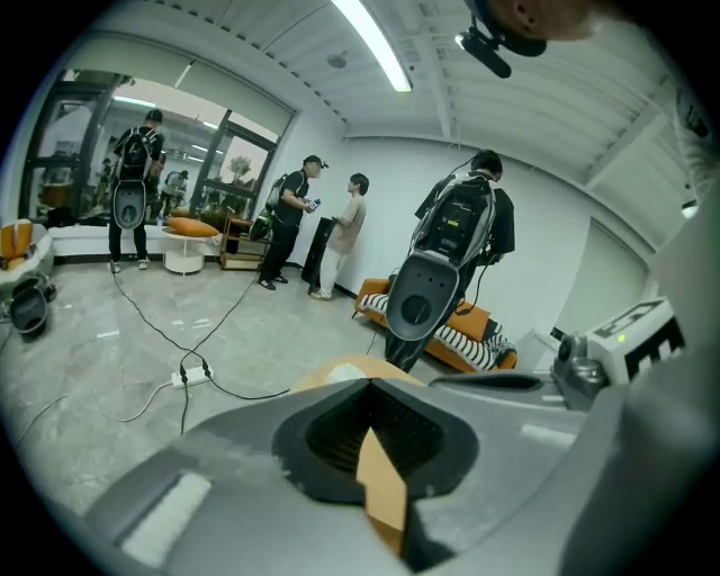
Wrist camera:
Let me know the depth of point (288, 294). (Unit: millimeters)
Around 1940 mm.
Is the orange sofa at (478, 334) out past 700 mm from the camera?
Yep.
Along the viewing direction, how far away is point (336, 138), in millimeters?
I'd estimate 2420 mm.
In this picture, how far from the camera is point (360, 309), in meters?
Roughly 1.794 m.
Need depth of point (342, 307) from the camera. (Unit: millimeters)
Around 2164 mm.
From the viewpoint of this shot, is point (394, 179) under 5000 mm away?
Yep.
